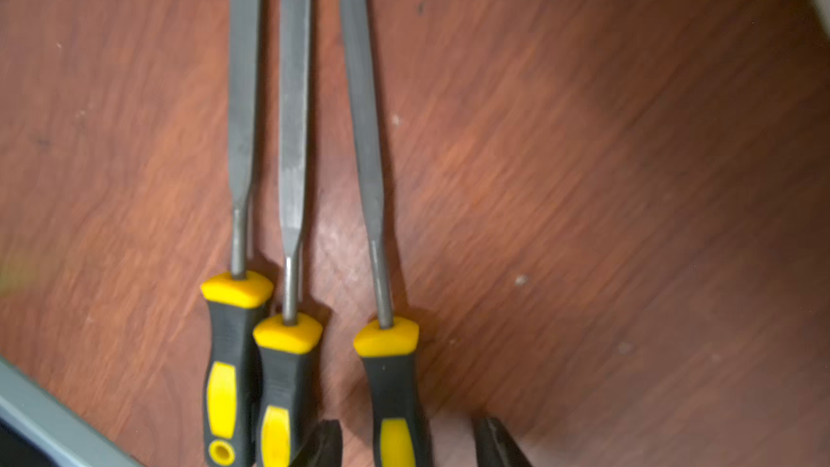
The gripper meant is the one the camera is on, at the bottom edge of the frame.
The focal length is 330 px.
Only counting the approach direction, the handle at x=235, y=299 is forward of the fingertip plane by 10 mm.
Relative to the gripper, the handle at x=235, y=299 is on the left.
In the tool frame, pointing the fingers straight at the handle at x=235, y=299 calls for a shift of 48 mm left and 40 mm up.
